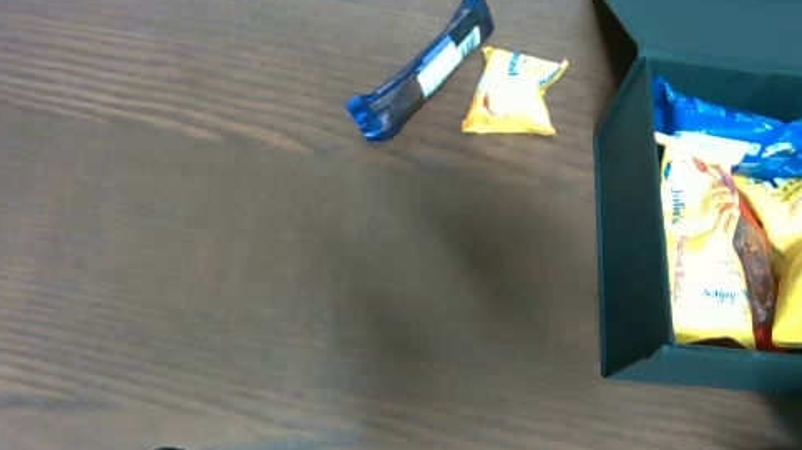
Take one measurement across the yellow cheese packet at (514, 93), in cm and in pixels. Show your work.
Real size: about 5.5 cm
Opposite edges: (508, 132), (521, 55)
Size in pixels = sqrt((521 - 508)^2 + (132 - 55)^2) = 78 px
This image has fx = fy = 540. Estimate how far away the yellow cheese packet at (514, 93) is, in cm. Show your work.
Depth = focal length * real size / size in pixels = 540 * 5.5 / 78 = 38.1 cm
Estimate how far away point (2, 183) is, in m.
0.341
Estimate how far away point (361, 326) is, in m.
0.329
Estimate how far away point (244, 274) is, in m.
0.333
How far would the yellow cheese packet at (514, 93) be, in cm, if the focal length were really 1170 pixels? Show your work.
Depth = focal length * real size / size in pixels = 1170 * 5.5 / 78 = 82.5 cm
